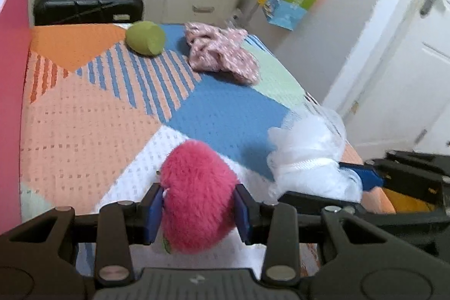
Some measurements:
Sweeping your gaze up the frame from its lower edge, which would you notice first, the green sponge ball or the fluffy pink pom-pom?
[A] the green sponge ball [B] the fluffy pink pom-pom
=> [B] the fluffy pink pom-pom
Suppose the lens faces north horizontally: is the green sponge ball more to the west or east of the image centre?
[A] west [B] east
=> [A] west
